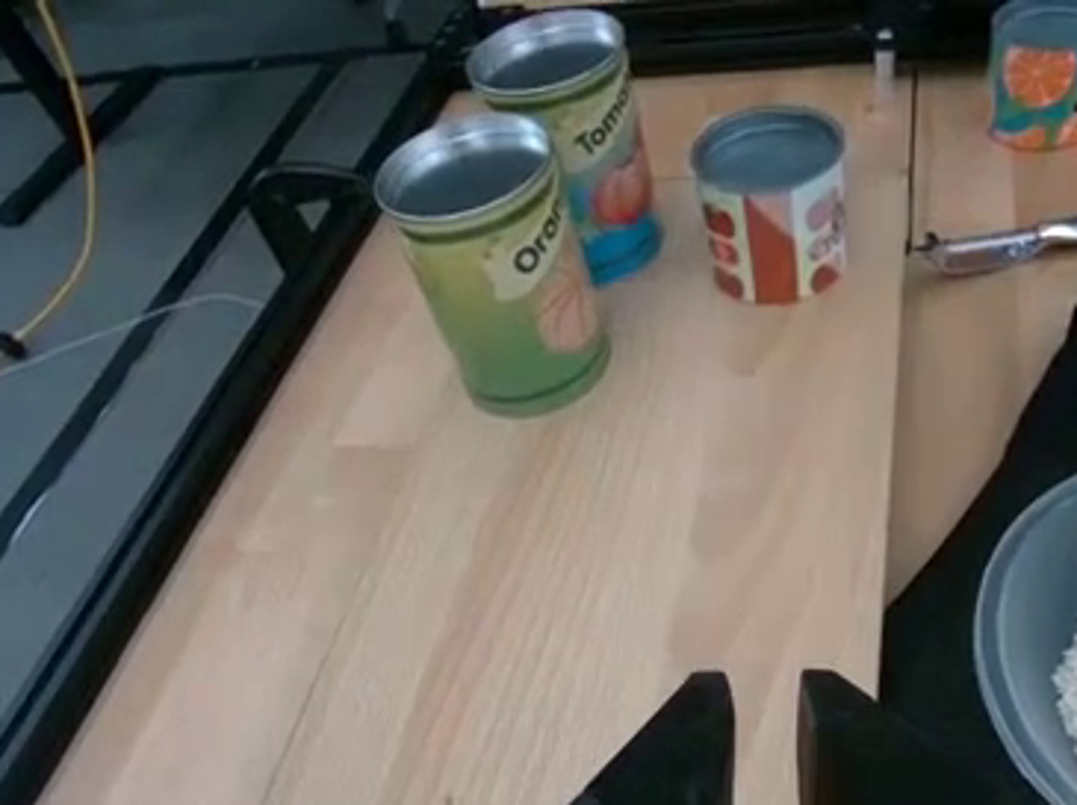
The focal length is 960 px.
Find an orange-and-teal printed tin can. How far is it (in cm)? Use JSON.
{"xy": [1051, 54], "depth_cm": 49.8}
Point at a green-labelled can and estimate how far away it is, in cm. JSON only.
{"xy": [467, 190], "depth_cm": 36.5}
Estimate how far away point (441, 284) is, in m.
0.36
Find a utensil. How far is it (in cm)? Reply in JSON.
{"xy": [966, 255], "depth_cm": 47.4}
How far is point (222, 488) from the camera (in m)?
0.48
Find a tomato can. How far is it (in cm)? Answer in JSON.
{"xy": [768, 151], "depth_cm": 39.6}
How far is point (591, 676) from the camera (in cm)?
32.7
